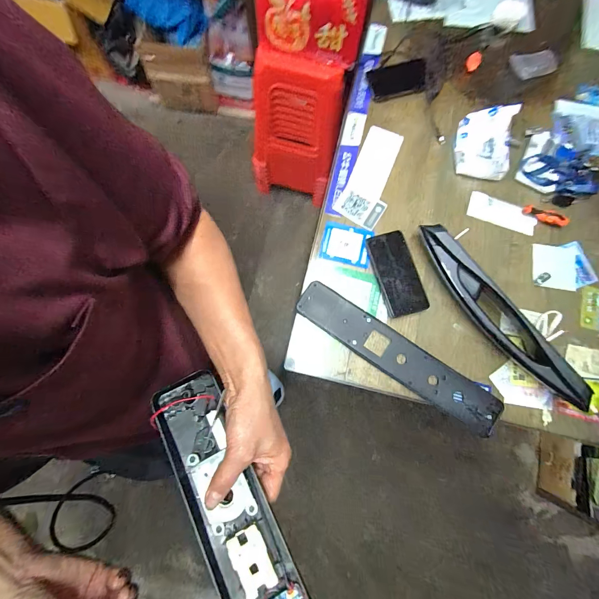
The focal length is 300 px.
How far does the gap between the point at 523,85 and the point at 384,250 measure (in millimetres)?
548

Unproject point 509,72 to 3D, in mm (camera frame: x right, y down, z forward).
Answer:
(494, -532, 701)

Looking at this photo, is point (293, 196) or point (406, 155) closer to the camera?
point (406, 155)

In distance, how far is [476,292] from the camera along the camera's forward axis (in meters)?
0.537

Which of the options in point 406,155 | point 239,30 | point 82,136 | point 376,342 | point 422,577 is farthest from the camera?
point 239,30

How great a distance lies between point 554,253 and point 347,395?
941mm

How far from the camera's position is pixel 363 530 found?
122.3 cm

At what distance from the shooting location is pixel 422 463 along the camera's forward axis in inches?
49.92

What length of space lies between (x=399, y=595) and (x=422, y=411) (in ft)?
2.267

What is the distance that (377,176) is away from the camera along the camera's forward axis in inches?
24.73

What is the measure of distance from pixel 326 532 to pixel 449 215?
51.07 inches

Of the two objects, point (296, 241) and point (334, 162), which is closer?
point (334, 162)

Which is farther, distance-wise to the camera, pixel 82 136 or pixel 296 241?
pixel 296 241

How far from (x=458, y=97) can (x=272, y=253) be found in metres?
0.907

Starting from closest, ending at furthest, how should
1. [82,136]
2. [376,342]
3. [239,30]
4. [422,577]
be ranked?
[82,136] < [376,342] < [422,577] < [239,30]

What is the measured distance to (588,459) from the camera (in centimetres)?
115.8

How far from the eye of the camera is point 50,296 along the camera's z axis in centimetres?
17.5

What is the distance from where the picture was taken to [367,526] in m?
1.223

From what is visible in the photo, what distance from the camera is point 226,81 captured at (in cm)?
148.9

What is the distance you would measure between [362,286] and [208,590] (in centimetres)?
133.9

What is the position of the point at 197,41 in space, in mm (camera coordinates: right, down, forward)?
(-470, -1189, 1375)

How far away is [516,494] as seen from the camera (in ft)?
4.219

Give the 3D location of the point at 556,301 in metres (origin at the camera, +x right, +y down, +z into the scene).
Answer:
(0.518, 0.003, 0.602)
